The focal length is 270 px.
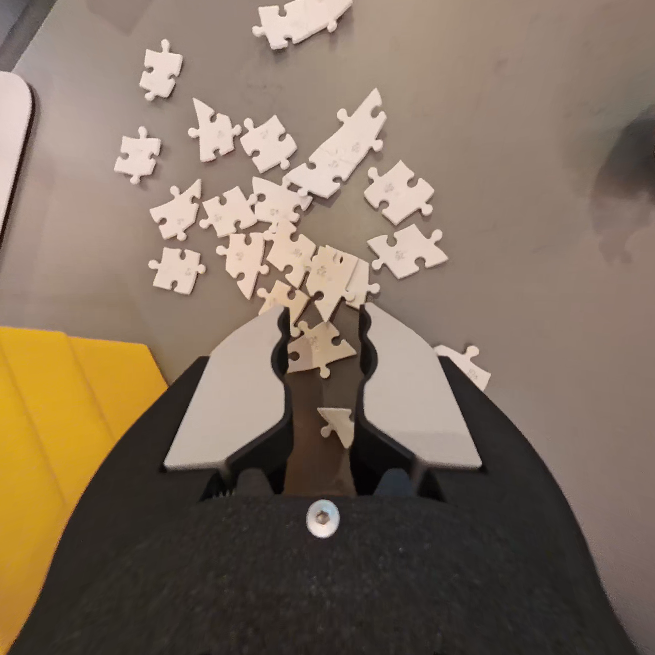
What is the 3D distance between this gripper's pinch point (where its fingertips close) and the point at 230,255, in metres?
0.073

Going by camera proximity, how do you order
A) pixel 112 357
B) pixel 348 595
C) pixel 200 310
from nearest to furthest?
pixel 348 595 < pixel 112 357 < pixel 200 310

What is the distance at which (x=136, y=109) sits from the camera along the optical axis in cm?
19.1

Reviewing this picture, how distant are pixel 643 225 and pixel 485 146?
0.273 feet

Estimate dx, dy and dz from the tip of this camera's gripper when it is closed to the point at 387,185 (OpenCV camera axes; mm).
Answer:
(35, -69, 10)

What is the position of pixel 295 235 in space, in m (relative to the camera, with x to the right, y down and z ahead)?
(-0.019, -0.055, 0.165)

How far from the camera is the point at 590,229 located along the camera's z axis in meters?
0.135

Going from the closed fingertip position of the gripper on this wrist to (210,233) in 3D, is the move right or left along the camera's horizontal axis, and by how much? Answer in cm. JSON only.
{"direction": "left", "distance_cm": 7.3}

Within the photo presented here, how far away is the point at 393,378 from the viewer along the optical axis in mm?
84

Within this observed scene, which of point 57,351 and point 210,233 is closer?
point 57,351

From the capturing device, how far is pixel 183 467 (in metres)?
0.061

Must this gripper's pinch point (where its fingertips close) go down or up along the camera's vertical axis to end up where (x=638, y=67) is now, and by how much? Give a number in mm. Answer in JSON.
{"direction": "up", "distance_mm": 117}

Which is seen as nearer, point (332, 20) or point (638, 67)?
point (638, 67)

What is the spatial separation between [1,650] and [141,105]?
0.268m

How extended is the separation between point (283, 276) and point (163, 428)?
112 millimetres

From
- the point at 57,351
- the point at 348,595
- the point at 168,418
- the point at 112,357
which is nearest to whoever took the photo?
the point at 348,595

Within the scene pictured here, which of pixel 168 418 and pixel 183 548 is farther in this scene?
pixel 168 418

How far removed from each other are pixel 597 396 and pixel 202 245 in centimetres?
23.0

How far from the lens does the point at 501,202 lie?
14.4 centimetres

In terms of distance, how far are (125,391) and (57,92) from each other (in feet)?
0.782

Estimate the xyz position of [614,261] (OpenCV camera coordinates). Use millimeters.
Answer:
(138, -32, 132)

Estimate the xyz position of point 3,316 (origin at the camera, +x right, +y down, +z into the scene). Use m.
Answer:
(-0.242, -0.008, 0.205)

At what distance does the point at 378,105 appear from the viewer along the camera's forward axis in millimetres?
152

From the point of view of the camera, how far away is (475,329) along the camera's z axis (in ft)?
0.469

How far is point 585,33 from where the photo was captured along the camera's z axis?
0.139 metres

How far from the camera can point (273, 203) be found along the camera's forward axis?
6.52 inches

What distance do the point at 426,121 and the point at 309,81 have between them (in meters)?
0.076
